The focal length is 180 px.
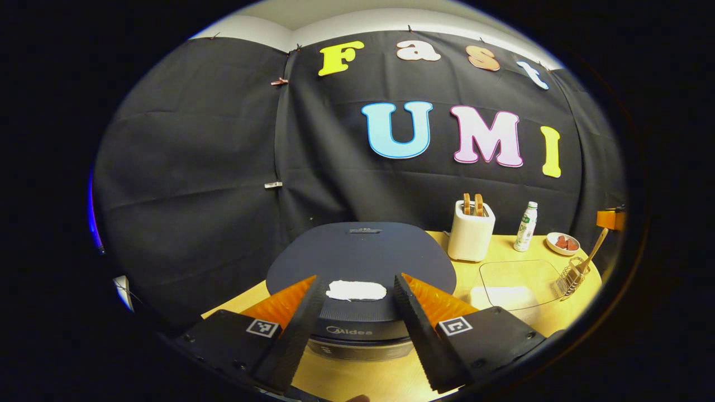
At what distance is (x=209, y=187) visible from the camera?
55.7cm

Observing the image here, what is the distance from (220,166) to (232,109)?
327 mm

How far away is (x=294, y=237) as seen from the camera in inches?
39.70

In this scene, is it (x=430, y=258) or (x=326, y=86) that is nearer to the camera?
(x=430, y=258)

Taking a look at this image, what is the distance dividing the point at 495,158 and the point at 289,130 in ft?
3.521

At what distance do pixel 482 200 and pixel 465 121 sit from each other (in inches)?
16.25

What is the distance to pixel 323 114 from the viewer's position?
2.648 feet

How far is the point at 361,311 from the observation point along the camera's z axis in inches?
4.69

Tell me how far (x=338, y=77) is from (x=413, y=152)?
62.3cm

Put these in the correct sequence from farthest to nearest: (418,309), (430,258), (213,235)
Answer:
(213,235)
(430,258)
(418,309)

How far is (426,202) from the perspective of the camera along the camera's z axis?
29.65 inches

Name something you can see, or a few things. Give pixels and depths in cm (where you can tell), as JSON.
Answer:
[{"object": "rice cooker", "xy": [360, 254], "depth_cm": 22.2}, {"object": "wooden spoon", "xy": [597, 245]}, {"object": "wire chopstick holder", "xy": [570, 278]}, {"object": "white button", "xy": [356, 290], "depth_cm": 14.7}, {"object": "clear tray", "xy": [516, 279]}]

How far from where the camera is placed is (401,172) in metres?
0.758

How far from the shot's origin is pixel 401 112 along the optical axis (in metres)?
0.693

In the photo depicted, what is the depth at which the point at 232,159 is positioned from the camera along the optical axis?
0.653m

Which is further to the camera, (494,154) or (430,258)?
(494,154)

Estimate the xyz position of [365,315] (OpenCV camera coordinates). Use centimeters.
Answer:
(0.7, 10.0, 11.5)

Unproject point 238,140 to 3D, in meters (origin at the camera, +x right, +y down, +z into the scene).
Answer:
(-0.561, -0.337, 0.662)
